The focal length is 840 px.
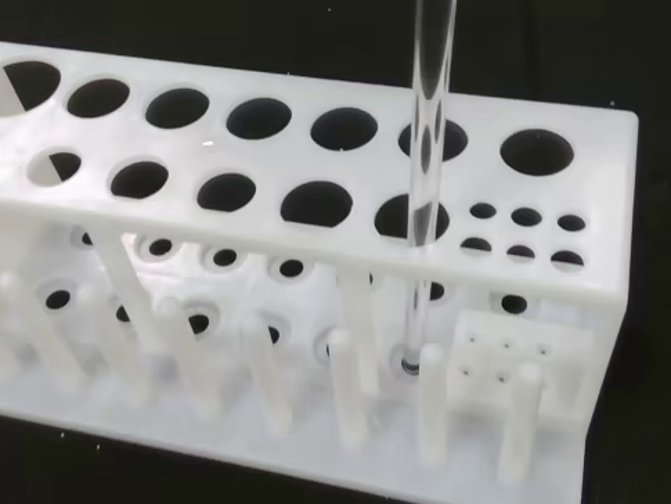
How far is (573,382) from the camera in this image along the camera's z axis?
0.274m

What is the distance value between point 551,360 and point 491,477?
0.143ft

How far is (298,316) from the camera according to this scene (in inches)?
12.76

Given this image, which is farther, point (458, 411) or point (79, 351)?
point (79, 351)

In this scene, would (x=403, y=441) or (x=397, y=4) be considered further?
(x=397, y=4)

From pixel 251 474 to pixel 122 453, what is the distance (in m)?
0.047

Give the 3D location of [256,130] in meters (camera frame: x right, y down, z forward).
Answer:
(-0.027, -0.041, 0.284)

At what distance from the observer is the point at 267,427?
0.297 m

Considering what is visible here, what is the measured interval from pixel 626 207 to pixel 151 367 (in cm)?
17.5

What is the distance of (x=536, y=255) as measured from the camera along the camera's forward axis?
0.230 metres

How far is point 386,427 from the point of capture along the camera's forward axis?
0.293 meters

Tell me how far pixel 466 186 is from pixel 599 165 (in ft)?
0.128

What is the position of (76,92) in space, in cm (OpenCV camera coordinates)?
(-8.8, -5.5, 29.0)

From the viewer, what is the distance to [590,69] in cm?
39.8

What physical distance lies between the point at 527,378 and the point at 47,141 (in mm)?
166

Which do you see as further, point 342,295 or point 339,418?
point 339,418

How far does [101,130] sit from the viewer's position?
273mm

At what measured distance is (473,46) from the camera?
16.32 inches

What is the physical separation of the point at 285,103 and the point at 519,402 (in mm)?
120

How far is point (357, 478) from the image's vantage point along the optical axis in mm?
284

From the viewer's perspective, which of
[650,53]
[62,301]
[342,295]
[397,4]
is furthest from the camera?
[397,4]

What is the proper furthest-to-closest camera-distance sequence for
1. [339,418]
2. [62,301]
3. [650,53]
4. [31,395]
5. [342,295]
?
[650,53] → [62,301] → [31,395] → [339,418] → [342,295]

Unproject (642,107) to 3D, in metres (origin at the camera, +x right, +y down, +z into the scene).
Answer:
(0.138, -0.065, 0.381)
